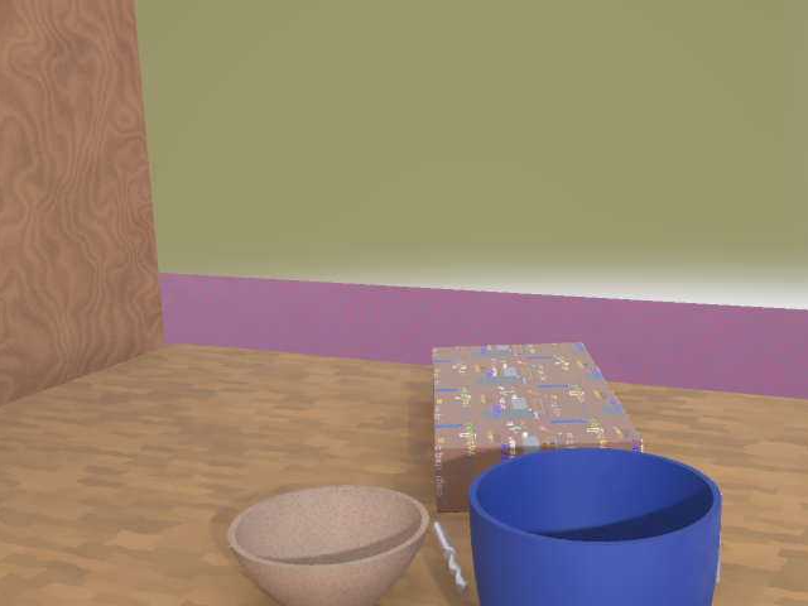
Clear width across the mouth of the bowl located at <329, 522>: 7.8 cm
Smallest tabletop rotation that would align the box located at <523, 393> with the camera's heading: 2°
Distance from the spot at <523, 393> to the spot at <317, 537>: 18.2 cm
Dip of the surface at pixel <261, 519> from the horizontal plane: 69°
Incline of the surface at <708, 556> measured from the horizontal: 87°
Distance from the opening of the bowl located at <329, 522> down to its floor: 3.0 cm
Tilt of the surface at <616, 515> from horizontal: 85°
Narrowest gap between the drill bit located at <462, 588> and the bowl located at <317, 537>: 2.3 cm
